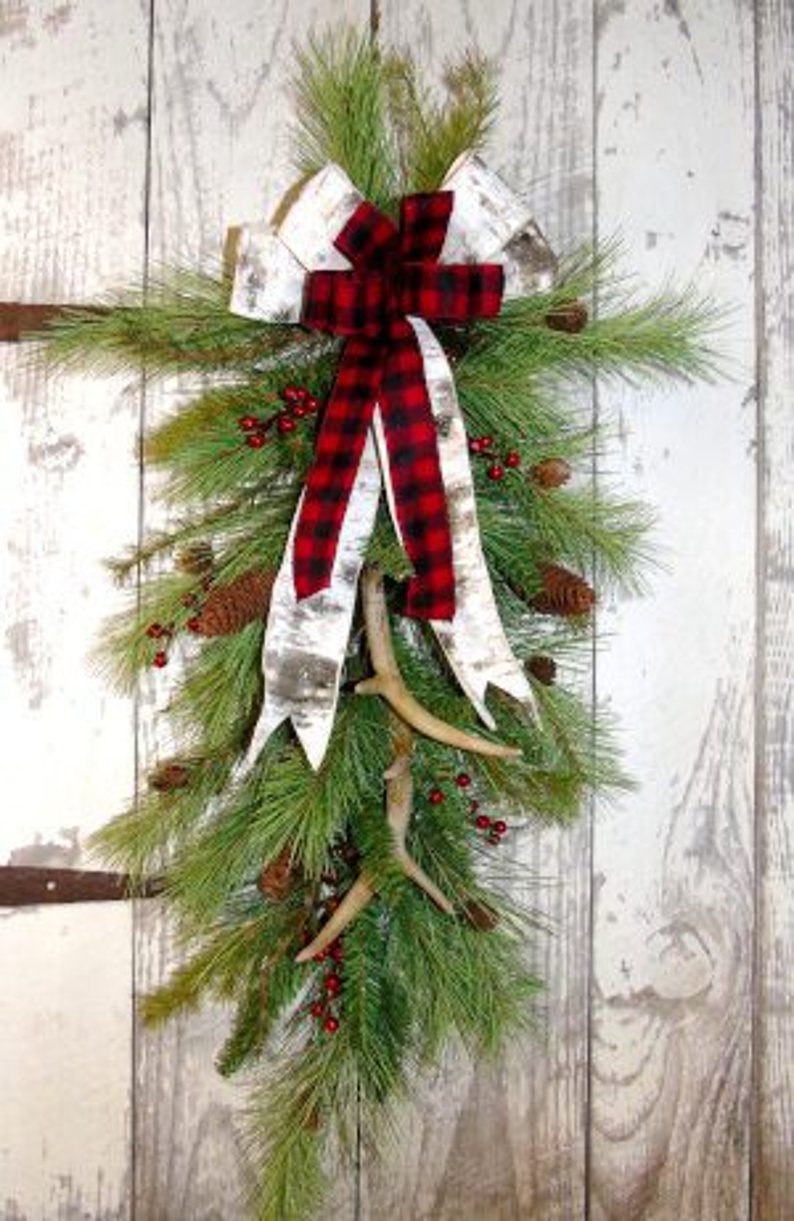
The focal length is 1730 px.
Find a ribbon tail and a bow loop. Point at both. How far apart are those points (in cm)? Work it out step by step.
Ribbon tail: pixel (475, 589), depth ~ 124.9 cm
Bow loop: pixel (451, 290), depth ~ 124.4 cm
Gap across the image ~ 21.6 cm
Depth gap = 124.9 - 124.4 = 0.5 cm
Straight-line distance = sqrt(gap across the image**2 + depth gap**2) = sqrt(21.6**2 + 0.5**2) = 21.6 cm
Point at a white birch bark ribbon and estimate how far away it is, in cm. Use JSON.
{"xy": [332, 610], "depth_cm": 125.2}
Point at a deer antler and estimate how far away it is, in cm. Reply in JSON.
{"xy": [400, 851], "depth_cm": 124.2}
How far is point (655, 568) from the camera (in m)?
1.406
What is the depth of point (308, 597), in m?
1.243
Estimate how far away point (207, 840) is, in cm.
131.1
